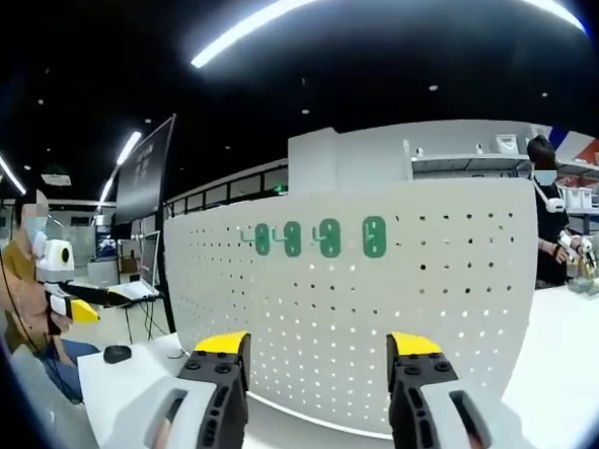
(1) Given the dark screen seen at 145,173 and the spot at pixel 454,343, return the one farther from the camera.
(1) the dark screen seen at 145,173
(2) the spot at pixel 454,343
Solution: (1)
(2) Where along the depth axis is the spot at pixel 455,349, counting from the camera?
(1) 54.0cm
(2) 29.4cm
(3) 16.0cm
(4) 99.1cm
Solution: (3)
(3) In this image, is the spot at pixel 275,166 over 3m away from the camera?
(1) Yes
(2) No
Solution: (1)
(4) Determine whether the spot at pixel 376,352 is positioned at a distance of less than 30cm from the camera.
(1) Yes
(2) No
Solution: (1)
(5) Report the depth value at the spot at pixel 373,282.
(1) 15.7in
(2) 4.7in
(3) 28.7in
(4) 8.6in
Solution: (4)
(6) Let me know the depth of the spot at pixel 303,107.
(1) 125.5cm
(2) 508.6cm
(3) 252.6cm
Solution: (3)
